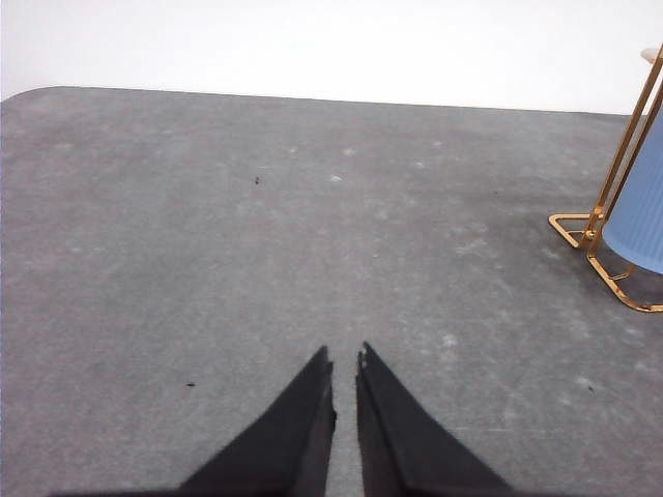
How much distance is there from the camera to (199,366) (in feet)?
0.855

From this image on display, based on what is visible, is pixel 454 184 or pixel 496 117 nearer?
pixel 454 184

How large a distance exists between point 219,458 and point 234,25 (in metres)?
0.678

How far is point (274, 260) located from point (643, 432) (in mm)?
248

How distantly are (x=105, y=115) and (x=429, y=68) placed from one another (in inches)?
17.38

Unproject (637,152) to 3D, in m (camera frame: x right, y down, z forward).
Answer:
(0.196, -0.064, 0.317)

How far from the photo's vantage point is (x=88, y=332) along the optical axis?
0.277 meters

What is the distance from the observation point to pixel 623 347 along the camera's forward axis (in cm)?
29.6

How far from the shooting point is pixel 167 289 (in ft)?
1.031

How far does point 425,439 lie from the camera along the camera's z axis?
81 mm

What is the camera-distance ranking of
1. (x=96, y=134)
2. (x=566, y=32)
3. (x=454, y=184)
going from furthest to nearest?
(x=566, y=32) > (x=96, y=134) > (x=454, y=184)

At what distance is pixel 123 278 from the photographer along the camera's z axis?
32.1 cm

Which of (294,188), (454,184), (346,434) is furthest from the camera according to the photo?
(454,184)

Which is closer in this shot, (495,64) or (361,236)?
(361,236)

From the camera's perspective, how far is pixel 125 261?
33.8 centimetres

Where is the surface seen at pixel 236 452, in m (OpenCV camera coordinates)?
(-0.018, 0.034, 0.077)

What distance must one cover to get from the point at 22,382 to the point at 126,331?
5.6 cm

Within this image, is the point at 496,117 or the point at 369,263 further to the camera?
the point at 496,117

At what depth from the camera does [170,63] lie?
2.209 feet

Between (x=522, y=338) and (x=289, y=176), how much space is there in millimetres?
276

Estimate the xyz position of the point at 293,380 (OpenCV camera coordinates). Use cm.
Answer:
(-1.1, 3.0, 10.5)

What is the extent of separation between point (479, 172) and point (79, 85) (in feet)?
1.902

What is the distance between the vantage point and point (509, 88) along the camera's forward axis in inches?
27.61
